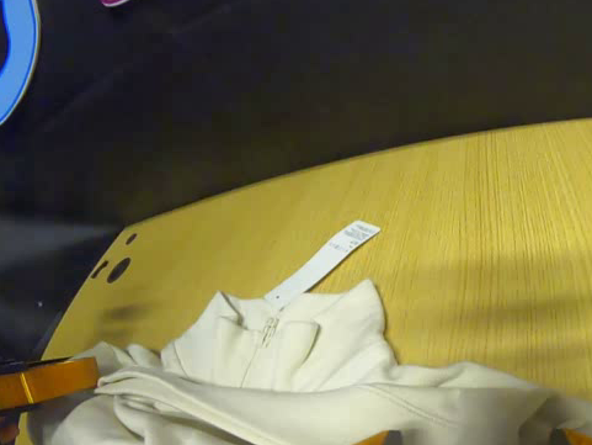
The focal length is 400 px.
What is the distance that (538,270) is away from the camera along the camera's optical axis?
0.751ft

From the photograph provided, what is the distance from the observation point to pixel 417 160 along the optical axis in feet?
1.400

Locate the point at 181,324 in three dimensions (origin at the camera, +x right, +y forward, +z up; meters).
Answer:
(-0.132, 0.409, -0.115)

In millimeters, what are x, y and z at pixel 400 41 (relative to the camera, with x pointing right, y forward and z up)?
(84, 355, 208)

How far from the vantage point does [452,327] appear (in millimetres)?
232

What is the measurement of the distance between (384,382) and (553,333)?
4.22 inches

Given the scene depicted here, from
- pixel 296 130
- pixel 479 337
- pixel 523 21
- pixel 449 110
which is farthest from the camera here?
pixel 296 130

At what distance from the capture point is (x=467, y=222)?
12.06 inches

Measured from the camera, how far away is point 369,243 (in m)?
0.347

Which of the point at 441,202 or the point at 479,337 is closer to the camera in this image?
the point at 479,337

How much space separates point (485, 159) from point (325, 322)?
250 millimetres

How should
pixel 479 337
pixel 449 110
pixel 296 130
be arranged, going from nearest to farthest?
pixel 479 337 < pixel 449 110 < pixel 296 130

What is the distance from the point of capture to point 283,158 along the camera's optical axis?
1.742 feet

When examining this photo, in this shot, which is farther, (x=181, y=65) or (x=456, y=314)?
(x=181, y=65)

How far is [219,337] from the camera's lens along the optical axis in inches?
12.84

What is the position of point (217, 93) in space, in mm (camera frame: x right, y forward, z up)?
(-110, 460, 174)

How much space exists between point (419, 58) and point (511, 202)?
200 mm

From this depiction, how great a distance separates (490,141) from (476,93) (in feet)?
0.212

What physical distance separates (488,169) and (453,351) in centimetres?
22.5

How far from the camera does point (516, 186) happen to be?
312mm

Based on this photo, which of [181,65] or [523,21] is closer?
[523,21]

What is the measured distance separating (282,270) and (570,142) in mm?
325

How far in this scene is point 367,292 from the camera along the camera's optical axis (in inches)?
11.12
